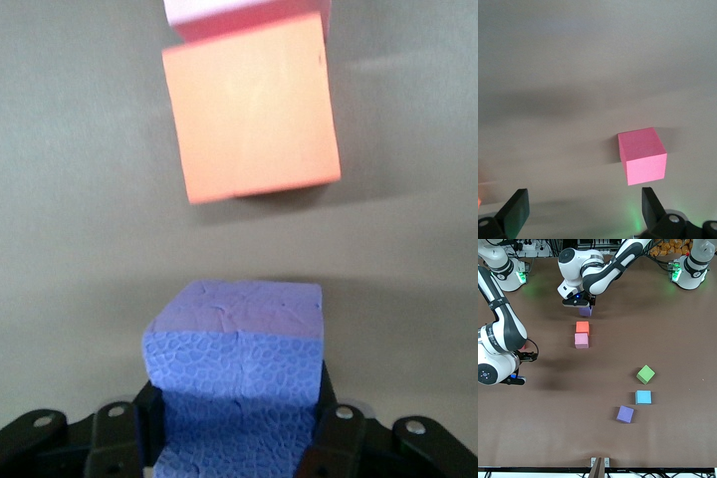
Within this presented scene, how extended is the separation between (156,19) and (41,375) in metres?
0.224

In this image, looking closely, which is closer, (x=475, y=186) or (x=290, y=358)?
(x=290, y=358)

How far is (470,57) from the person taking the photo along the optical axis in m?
0.177

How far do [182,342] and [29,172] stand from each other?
167 mm

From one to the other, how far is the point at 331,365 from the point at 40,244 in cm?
18.6

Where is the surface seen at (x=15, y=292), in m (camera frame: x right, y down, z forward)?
(-0.138, 0.033, 0.248)

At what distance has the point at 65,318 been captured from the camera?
244 millimetres

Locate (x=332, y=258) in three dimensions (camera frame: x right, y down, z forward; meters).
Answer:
(0.051, 0.011, 0.206)

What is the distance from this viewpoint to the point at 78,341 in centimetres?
24.5

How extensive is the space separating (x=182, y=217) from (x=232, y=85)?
0.092 m

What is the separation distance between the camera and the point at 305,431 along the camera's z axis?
0.122 meters

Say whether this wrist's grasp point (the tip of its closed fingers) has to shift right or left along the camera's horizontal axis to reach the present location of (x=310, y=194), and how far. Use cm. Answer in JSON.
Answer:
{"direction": "right", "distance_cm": 3.6}

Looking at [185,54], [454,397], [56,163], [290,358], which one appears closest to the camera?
[290,358]

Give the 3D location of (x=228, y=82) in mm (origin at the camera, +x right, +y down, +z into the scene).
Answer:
(-4, -58, 146)

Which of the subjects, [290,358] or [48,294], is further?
[48,294]

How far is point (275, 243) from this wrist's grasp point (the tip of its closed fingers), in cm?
8.0

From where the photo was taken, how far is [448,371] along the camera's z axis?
0.203m

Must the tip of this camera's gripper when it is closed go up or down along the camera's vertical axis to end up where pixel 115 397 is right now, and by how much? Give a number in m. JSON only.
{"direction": "down", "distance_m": 0.036}

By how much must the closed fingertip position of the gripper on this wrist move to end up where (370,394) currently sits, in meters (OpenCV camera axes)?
(0.073, 0.025, 0.050)

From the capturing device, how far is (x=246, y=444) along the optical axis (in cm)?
12.5

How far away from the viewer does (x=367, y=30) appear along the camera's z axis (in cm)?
18.5

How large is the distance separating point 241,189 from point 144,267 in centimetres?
10.2

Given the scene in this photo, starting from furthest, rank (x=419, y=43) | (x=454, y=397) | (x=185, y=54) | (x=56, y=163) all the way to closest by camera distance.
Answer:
(x=56, y=163) > (x=454, y=397) > (x=419, y=43) > (x=185, y=54)

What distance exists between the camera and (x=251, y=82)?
0.473 feet

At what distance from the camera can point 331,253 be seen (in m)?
0.206

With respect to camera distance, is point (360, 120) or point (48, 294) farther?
point (48, 294)

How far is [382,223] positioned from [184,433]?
13.7 cm
